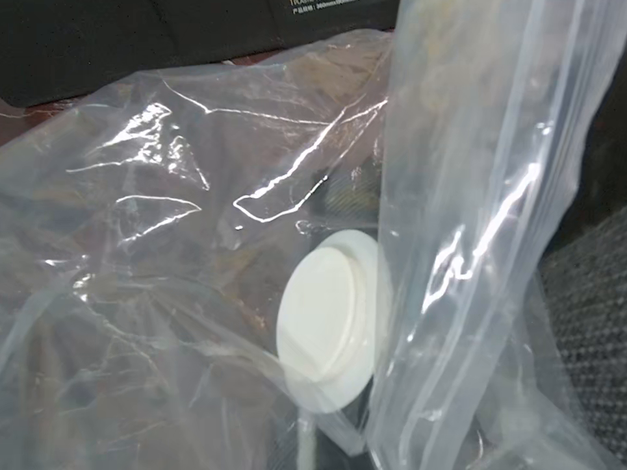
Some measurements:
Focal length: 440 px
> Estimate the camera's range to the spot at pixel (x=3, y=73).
Roughly 34.5 cm
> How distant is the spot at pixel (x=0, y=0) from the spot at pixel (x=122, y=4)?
Roughly 6.1 cm
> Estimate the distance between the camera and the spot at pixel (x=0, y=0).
Roughly 30.2 cm
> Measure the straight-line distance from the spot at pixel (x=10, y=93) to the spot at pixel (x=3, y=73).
Roughly 1.7 cm
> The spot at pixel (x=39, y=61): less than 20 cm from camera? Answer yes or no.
No
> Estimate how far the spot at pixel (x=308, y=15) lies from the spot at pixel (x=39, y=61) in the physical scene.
Roughly 17.8 cm
